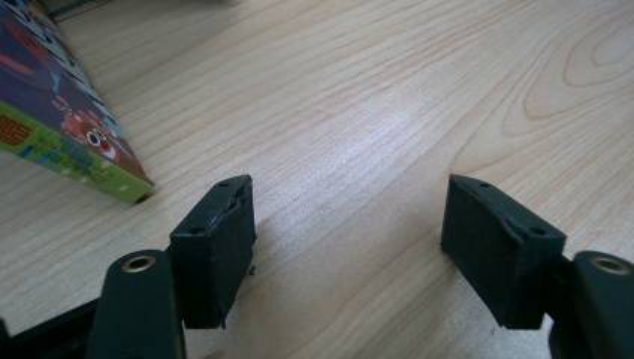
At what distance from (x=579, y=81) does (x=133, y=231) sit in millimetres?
189

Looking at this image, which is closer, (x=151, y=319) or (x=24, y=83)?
(x=151, y=319)

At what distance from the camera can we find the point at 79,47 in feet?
0.508

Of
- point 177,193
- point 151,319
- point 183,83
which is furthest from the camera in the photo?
point 183,83

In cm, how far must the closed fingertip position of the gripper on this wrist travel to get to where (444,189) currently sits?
3.6

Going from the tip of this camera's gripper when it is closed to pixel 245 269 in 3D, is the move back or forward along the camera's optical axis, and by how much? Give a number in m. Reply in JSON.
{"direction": "back", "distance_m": 0.019}

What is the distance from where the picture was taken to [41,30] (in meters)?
0.126

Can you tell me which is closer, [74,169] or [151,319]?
[151,319]

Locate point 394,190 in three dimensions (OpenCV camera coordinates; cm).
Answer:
(2.7, 0.4, 11.4)

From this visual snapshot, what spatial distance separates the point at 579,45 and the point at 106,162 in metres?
0.204

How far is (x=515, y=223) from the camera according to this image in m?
0.066

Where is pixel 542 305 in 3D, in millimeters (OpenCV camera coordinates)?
(46, 26, 66)

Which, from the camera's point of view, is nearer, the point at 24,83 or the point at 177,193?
the point at 24,83

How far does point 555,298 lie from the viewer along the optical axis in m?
0.063

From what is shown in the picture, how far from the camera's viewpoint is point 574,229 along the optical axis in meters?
0.107

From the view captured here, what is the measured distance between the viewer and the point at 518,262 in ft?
0.211

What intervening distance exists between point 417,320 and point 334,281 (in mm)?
26

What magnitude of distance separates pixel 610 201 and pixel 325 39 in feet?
0.431

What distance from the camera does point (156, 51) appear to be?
15.3cm

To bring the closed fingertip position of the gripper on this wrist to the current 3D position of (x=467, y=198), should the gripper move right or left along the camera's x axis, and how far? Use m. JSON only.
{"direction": "right", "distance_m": 0.028}

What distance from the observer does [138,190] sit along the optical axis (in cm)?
10.8

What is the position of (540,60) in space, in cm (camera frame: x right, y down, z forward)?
(10.3, -5.5, 14.9)

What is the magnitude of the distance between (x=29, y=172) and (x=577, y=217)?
0.195 meters

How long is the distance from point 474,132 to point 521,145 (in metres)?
0.018

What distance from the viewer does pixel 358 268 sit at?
0.100m

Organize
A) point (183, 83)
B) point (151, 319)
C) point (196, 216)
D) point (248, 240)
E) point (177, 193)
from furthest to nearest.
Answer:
point (183, 83)
point (177, 193)
point (248, 240)
point (196, 216)
point (151, 319)

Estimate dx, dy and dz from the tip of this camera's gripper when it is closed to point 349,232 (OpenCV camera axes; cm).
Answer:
(0.1, 1.0, -0.7)
